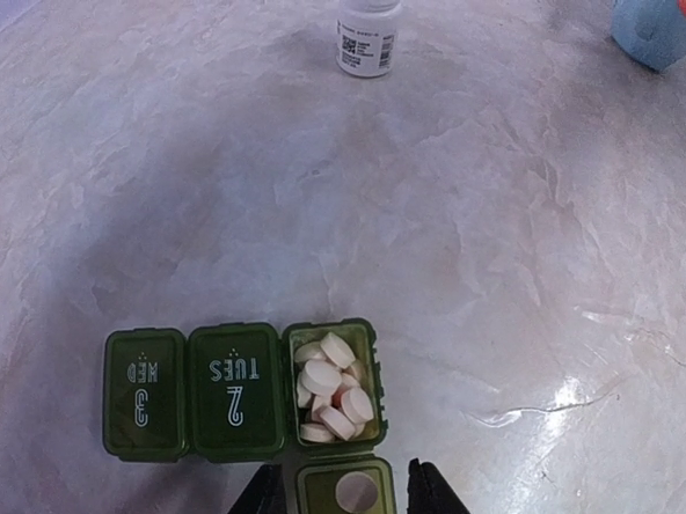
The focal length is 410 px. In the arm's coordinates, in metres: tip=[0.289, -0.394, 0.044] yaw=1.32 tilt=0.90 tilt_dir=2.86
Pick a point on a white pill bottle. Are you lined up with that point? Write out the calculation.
White pill bottle: at (367, 22)
Where the gripper would land if it went straight down: (345, 477)
Gap right in the picture: about 0.015 m
Gap up in the picture: about 0.191 m
Picture right, in the arm's axes = (cos(yaw), sin(yaw)) = (cos(1.32), sin(1.32)) = (0.248, 0.969)
Picture up, in the arm's axes = (-sin(yaw), cos(yaw)) = (-0.969, 0.248)
Move = gap right * picture right + gap up * picture up = 0.015 * (0.248, 0.969) + 0.191 * (-0.969, 0.248) = (-0.181, 0.062) m
New position = tip + move = (0.289, -0.394) + (-0.181, 0.062) = (0.108, -0.332) m
Length of the move = sqrt((-0.181)^2 + 0.062^2) = 0.191 m
Lined up (within 0.02 m)? 0.191 >= 0.02, so no
